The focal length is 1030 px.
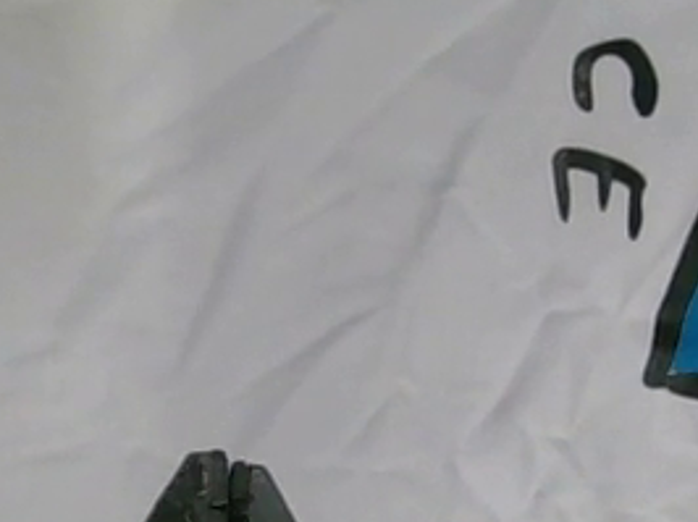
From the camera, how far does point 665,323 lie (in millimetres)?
287

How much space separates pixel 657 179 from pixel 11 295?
16.3cm

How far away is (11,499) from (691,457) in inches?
7.66

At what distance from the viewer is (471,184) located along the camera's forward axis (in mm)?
258

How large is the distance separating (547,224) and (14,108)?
0.133 meters

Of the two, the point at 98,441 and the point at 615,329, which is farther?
the point at 615,329

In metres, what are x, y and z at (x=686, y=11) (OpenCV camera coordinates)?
(0.079, -0.058, 0.256)

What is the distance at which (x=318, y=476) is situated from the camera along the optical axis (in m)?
0.277

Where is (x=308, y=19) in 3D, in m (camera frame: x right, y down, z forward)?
(-0.010, -0.053, 0.234)

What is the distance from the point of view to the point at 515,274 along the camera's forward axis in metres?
0.270

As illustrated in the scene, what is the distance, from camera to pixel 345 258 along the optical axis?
0.256 meters

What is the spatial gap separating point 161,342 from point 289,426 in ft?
0.141

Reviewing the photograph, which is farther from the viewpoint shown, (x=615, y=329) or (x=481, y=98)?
(x=615, y=329)

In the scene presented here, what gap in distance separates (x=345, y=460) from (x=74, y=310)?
0.085 metres

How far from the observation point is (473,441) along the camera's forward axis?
0.937 feet

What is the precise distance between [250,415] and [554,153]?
101 mm

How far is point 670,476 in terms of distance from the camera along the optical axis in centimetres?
30.7

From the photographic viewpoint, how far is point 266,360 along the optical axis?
10.27 inches

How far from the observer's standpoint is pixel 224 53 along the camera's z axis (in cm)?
23.2

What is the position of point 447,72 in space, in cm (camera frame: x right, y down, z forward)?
(2.2, -4.3, 24.6)

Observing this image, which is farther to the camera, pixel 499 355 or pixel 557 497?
pixel 557 497

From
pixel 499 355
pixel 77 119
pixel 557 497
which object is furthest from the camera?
pixel 557 497

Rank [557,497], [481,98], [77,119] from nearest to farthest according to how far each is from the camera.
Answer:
[77,119] → [481,98] → [557,497]
